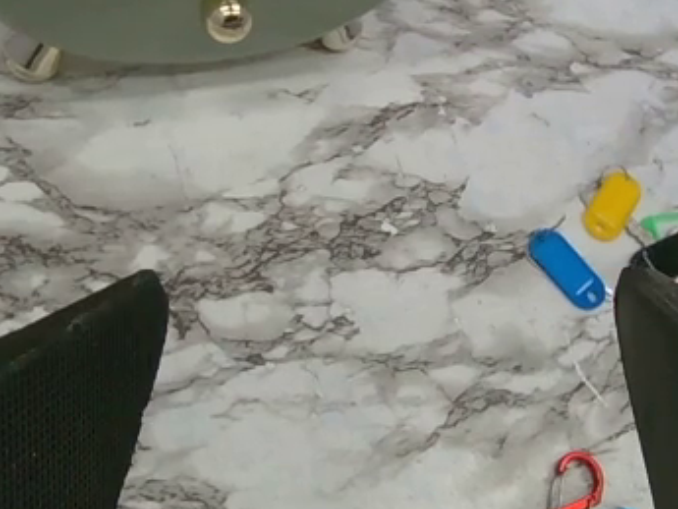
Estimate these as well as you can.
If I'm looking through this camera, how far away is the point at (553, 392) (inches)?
13.9 in
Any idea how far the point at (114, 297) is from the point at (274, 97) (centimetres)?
28.1 cm
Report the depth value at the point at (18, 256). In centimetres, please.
32.8 cm
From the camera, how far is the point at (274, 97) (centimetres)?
39.8 cm
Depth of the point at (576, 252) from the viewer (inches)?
15.3 in
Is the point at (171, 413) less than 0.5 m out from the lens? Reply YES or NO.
YES
